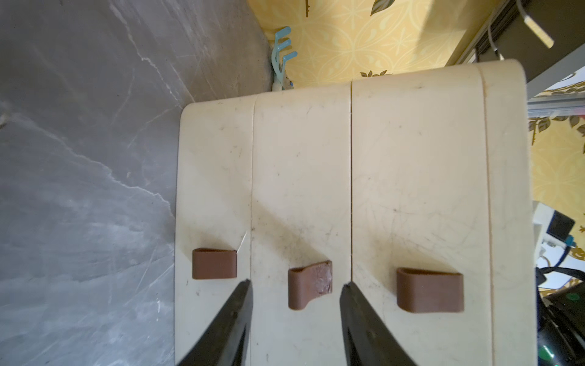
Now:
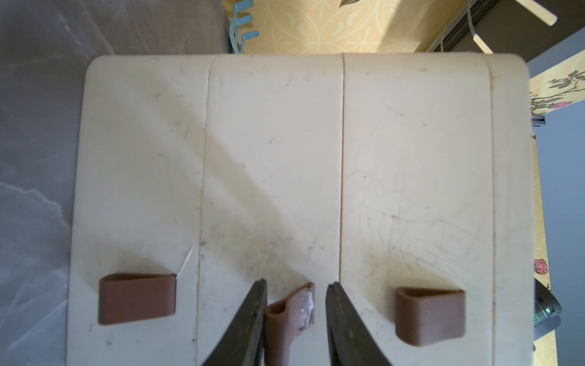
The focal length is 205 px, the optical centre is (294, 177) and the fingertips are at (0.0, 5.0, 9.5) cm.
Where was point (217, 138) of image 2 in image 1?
[260, 155]
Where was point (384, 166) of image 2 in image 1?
[384, 170]
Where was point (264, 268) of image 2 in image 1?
[294, 248]
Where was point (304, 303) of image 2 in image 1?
[323, 274]
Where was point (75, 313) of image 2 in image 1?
[178, 272]
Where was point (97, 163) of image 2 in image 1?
[187, 175]
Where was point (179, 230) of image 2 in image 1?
[237, 220]
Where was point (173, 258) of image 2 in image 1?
[234, 239]
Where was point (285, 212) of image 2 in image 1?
[309, 207]
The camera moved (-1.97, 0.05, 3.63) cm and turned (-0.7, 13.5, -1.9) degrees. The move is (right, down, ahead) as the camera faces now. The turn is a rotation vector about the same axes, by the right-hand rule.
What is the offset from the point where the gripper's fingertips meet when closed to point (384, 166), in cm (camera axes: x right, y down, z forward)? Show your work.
Same point in image 1: (384, 170)
Lens distortion: small
With the camera's turn undone = (384, 170) rotated by (0.7, -13.5, 1.9) degrees = (331, 170)
Shift in x = 331 − 384 = -53 px
Pixels from centre = 331 − 294 = 37 px
Depth = (focal length × move right − pixels from centre × move ahead) / shift = (205 × (-1.97) − 37 × 3.63) / (-53) = (-403.85 − 134.31) / (-53) = -538.16 / (-53) = 10.2 cm
Right of the camera = (x − centre x) × depth / focal length = (384 − 294) × 10.2 / 205 = 4.5 cm
Down from the camera = (y − centre y) × depth / focal length = (166 − 177) × 10.2 / 205 = -0.5 cm
From the fingertips = (right, down, depth) − fingertips = (4.5, -0.5, 10.2) − (0.0, 5.0, 9.5) = (4.5, -5.5, 0.7) cm
Between the fingers? no
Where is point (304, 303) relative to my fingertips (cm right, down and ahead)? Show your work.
Same point in image 1: (323, 274)
Lens distortion: small
With the camera's turn undone = (323, 274) rotated by (0.7, -13.5, 1.9) degrees = (271, 271)
Shift in x = 271 − 304 = -33 px
Pixels from centre = 271 − 294 = -23 px
Depth = (focal length × move right − pixels from centre × move ahead) / shift = (205 × (-1.97) − (-23) × 3.63) / (-33) = (-403.85 − (-83.49)) / (-33) = -320.36 / (-33) = 9.7 cm
Right of the camera ≈ 0.5 cm
Down from the camera ≈ 5.6 cm
From the fingertips = (right, down, depth) − fingertips = (0.5, 5.6, 9.7) − (0.0, 5.0, 9.5) = (0.5, 0.6, 0.2) cm
Between the fingers? yes
